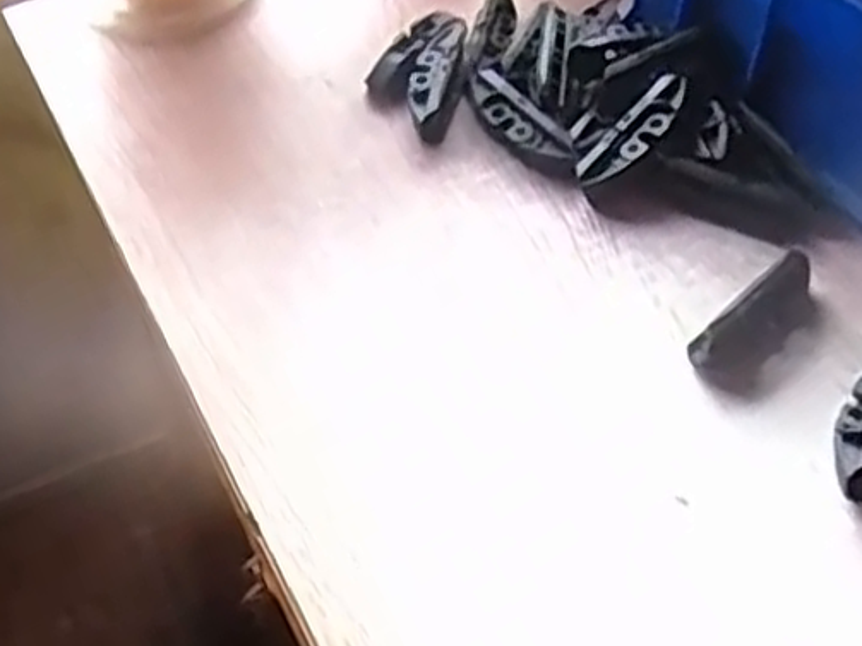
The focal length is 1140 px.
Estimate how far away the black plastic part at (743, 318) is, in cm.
45.6
